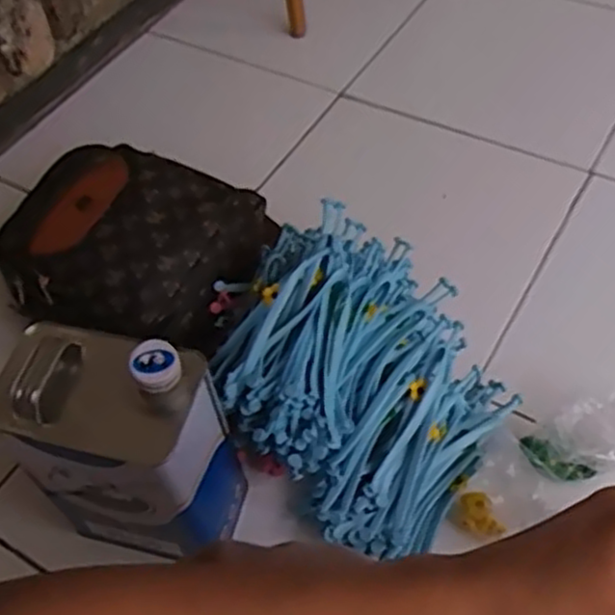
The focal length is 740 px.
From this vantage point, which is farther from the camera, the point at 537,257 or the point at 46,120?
the point at 46,120

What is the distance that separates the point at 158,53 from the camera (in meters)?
1.198

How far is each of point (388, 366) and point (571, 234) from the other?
0.359m

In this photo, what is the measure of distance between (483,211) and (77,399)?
0.586 m

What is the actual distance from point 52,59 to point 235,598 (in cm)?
101.4

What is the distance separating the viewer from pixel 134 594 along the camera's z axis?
0.990 ft

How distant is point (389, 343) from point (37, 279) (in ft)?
1.285

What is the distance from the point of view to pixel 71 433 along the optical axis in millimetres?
589

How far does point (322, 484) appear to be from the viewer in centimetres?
71.1

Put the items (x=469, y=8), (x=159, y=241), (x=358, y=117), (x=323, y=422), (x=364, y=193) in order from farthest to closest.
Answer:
(x=469, y=8) → (x=358, y=117) → (x=364, y=193) → (x=159, y=241) → (x=323, y=422)

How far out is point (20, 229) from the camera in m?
0.840

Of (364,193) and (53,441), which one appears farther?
(364,193)

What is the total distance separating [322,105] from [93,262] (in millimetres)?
486

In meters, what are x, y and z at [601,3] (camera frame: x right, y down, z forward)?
(0.481, -0.497, 1.218)

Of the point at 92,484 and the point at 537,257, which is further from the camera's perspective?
the point at 537,257

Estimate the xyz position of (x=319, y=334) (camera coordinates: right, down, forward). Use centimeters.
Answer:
(1.2, 2.5, 71.0)

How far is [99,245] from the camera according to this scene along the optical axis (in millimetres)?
774

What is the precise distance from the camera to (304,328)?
707 mm

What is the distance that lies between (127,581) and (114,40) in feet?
3.484

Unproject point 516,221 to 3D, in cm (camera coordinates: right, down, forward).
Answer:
(26.7, -11.0, 95.3)

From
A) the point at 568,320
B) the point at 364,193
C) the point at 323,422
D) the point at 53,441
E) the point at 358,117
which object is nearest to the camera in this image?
the point at 53,441

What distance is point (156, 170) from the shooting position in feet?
2.709

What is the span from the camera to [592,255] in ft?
3.023
